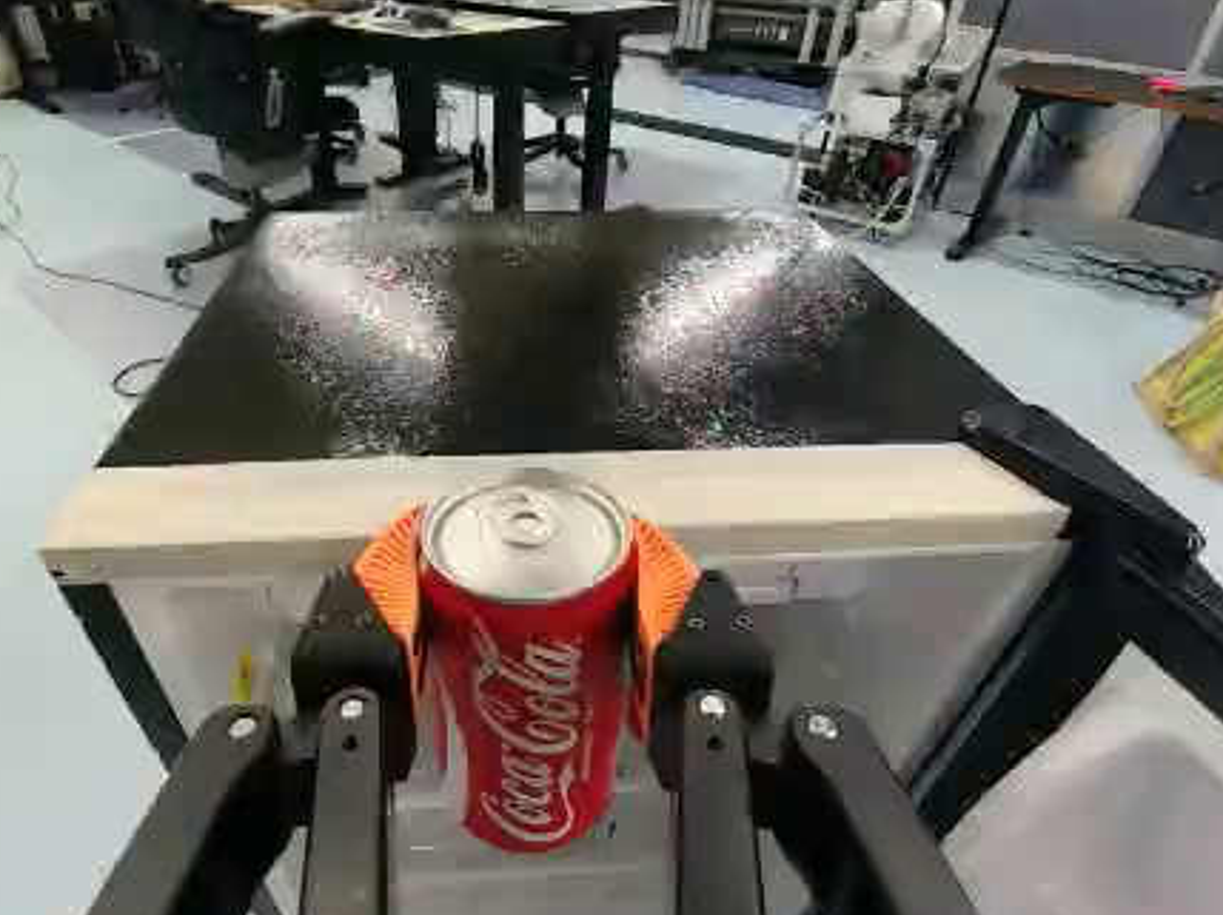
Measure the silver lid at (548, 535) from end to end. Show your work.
True size: about 5.3 cm
Opposite edges: (423, 535), (628, 535)
Size in the image = 628 - 423 = 205 px
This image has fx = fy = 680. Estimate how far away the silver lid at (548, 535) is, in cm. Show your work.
Depth = focal length * true size / size in the image = 680 * 5.3 / 205 = 17.6 cm
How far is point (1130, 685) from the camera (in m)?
0.27
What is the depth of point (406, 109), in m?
3.29
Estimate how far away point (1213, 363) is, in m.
1.70
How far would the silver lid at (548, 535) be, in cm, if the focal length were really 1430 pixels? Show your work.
Depth = focal length * true size / size in the image = 1430 * 5.3 / 205 = 37.0 cm
